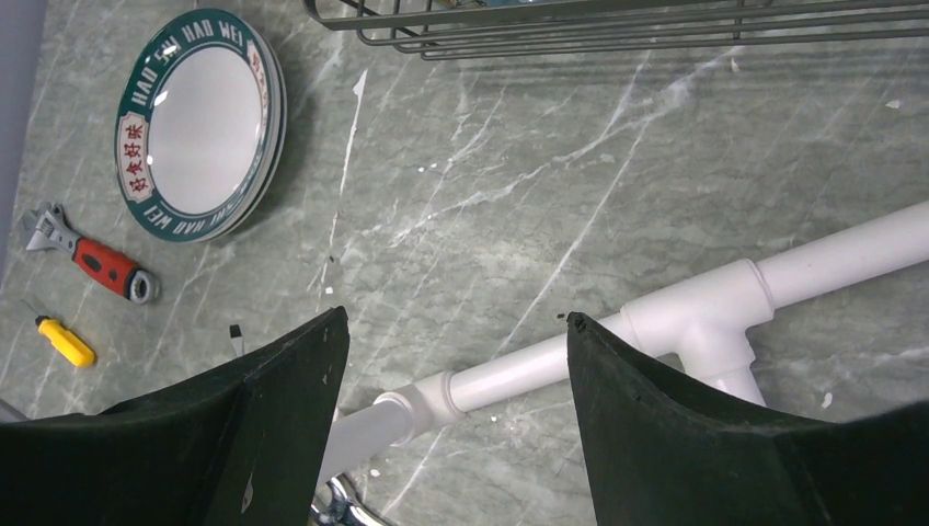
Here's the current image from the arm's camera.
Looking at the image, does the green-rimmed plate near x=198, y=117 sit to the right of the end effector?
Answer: no
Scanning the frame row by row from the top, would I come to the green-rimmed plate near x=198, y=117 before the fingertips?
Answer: yes
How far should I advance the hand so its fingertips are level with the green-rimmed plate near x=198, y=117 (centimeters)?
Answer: 29.0 centimeters
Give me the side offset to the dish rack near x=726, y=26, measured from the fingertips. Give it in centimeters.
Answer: 14.9 centimeters right
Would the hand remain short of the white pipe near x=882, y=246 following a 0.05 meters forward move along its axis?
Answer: yes
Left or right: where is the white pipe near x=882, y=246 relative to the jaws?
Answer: right
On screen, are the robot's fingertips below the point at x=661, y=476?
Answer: no
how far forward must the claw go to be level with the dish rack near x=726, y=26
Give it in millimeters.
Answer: 192 millimeters
